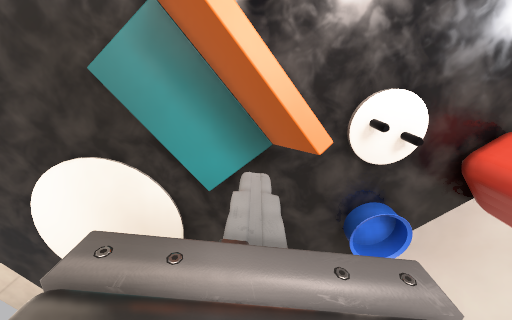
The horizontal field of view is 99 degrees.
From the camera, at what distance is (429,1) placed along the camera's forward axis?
0.877 ft

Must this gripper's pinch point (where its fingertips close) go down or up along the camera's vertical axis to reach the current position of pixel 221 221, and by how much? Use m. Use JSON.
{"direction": "down", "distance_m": 0.089}

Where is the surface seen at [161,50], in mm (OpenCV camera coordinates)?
(-112, -129, 262)

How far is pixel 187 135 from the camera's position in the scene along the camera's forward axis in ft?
0.985

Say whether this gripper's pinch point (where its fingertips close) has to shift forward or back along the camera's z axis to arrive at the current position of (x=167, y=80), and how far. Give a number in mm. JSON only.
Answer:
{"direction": "forward", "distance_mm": 112}

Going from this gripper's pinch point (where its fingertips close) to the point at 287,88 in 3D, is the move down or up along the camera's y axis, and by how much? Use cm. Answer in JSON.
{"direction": "up", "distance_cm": 7.4}

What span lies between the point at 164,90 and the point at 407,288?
29.5cm

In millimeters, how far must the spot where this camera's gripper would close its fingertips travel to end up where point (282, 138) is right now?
96

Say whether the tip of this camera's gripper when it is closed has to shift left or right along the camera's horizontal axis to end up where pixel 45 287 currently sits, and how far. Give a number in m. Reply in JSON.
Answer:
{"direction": "left", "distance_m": 0.052}

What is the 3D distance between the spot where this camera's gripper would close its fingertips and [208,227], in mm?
265

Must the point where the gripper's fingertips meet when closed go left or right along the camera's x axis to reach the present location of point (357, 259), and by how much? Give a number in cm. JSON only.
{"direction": "right", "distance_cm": 3.5}

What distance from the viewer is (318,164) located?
1.138 feet

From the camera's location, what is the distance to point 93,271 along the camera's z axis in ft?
0.193

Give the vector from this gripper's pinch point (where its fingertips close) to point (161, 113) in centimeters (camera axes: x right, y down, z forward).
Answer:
(-12.2, -7.9, 12.7)

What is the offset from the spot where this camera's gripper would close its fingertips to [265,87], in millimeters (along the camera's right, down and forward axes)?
(8, -76, 13)

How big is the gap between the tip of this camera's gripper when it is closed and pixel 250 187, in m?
0.026

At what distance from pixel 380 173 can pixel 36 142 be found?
0.533 m

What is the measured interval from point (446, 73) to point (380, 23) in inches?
4.55

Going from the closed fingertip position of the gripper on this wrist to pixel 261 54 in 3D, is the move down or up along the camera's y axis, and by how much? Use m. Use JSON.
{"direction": "up", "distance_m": 0.096}

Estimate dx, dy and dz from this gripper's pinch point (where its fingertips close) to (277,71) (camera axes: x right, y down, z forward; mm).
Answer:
(17, -86, 6)
